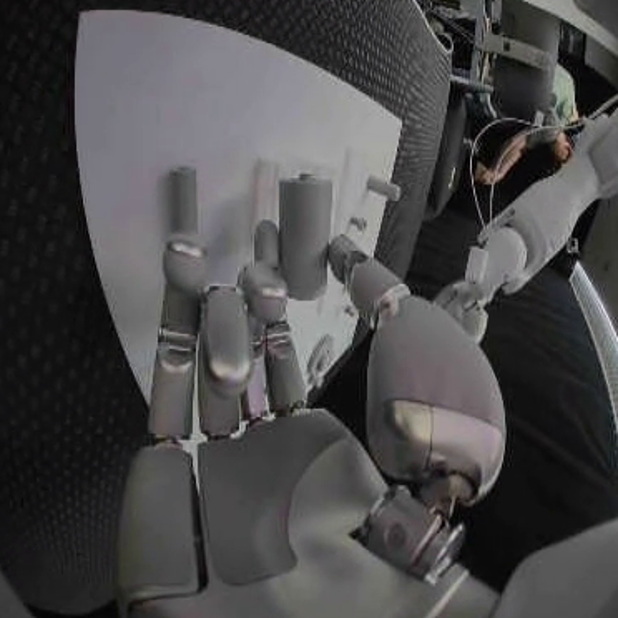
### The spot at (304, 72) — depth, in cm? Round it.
13 centimetres

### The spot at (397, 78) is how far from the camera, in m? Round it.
0.23 metres

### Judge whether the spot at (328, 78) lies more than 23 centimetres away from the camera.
no

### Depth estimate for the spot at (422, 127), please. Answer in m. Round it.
0.37 metres

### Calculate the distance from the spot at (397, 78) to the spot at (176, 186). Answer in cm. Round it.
32 centimetres

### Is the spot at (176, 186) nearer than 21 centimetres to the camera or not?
yes

